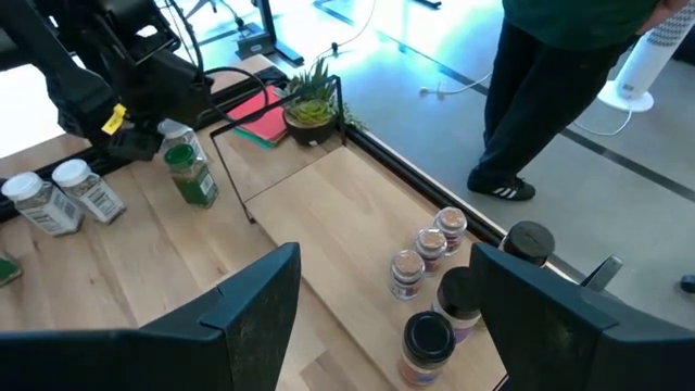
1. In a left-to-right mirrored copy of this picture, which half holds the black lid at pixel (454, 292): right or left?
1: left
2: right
1
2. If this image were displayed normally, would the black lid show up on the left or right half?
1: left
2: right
2
